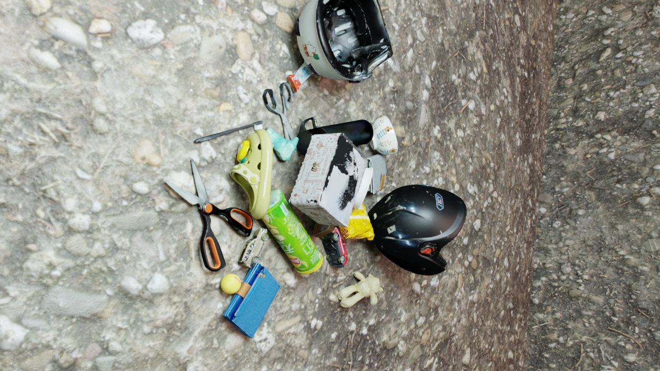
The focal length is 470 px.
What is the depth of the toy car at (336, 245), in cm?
121.4
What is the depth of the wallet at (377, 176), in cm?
135.0
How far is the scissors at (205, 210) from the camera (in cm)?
93.6
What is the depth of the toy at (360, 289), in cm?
130.8
